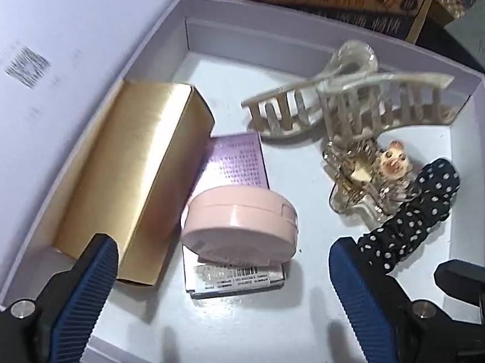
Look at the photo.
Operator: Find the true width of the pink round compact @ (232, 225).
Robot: roughly 0.046 meters
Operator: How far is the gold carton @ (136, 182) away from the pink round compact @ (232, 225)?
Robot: roughly 0.053 meters
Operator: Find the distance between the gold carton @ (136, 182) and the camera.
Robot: roughly 0.154 meters
